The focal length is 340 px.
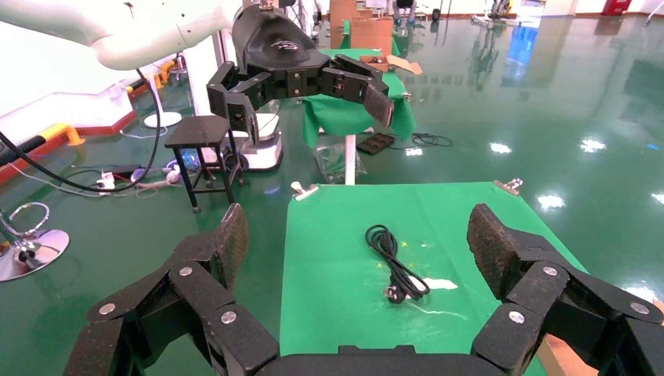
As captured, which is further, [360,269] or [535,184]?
[535,184]

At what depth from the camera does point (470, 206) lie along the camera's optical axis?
0.832 meters

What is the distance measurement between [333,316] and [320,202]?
12.98 inches

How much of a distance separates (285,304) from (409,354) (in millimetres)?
563

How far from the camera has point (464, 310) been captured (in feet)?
1.938

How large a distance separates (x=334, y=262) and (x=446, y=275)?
21.8cm

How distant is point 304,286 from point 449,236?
33.5cm

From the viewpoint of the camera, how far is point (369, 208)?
82.6 cm

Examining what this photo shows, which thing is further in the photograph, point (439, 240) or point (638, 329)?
point (439, 240)

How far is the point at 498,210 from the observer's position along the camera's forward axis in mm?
822

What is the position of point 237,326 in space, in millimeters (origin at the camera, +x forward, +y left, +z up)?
(78, 22, -31)

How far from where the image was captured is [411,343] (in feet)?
1.773

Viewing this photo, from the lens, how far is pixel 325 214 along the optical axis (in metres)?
0.812

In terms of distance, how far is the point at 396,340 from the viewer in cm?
54.6

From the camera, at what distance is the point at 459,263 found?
681mm

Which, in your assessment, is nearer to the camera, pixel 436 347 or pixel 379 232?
pixel 436 347

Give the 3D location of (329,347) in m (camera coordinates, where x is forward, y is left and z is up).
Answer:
(0.537, 0.008, -0.245)
